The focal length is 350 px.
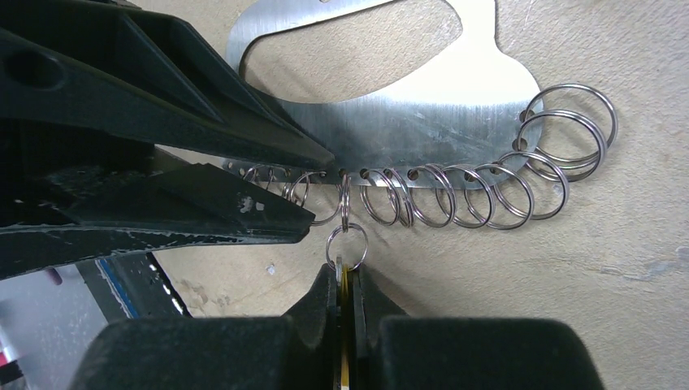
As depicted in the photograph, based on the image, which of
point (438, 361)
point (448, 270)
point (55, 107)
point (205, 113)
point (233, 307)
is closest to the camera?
point (438, 361)

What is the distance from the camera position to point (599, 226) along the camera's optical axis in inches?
4.09

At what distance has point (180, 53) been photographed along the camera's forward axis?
5.06 inches

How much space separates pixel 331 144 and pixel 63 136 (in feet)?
0.30

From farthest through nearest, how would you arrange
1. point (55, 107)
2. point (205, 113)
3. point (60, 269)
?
point (60, 269)
point (205, 113)
point (55, 107)

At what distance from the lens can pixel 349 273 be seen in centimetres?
12.6

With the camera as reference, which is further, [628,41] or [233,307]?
[233,307]

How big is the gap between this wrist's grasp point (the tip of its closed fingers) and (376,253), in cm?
1.3

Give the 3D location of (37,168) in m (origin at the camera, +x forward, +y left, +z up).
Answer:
(0.107, 0.096, 0.010)

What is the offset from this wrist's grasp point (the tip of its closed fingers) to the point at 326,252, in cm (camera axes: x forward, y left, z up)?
(1.7, 1.0, 0.2)

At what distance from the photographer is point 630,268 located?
10.2cm

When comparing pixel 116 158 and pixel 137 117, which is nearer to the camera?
pixel 137 117

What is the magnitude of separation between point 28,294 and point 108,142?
0.45 m

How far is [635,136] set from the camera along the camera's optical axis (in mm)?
95

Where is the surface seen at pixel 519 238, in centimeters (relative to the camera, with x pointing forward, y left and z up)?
(11.7, -5.6, -1.3)

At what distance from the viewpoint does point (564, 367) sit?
0.03m

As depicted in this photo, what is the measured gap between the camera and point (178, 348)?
3.3 cm

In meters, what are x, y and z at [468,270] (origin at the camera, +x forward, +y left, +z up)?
(0.129, -0.043, -0.026)

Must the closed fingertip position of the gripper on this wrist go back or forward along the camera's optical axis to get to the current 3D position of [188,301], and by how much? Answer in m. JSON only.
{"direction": "forward", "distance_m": 0.096}

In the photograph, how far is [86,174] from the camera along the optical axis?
0.374 feet

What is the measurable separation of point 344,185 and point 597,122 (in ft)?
0.29

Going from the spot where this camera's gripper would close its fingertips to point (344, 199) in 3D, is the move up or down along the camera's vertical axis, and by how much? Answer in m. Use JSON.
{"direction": "up", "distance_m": 0.026}

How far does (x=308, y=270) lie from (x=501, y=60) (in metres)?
0.12

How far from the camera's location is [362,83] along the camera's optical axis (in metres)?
0.14

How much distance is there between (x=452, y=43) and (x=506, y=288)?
0.09 m

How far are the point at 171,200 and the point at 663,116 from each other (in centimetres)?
14.6

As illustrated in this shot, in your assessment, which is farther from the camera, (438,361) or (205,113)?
(205,113)
